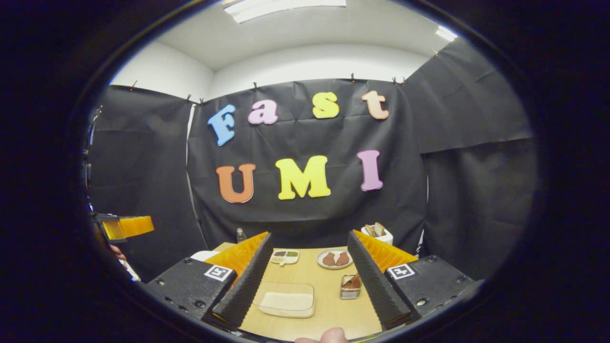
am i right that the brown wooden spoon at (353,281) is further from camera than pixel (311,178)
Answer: nope
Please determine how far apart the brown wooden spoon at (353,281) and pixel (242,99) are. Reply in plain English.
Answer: The brown wooden spoon at (353,281) and pixel (242,99) are 150.3cm apart.
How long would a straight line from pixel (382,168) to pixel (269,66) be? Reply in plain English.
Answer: Pixel (269,66) lies at a distance from pixel (382,168) of about 176.3cm.
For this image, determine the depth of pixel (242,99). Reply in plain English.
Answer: In this image, the depth of pixel (242,99) is roughly 106.7cm.
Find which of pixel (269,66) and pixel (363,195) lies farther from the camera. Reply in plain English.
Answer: As for pixel (269,66) and pixel (363,195), the farther away is pixel (269,66).
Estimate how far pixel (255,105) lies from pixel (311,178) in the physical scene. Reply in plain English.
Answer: A straight line from pixel (311,178) to pixel (255,105) would be 78.5cm long.
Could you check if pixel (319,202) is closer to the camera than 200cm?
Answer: yep
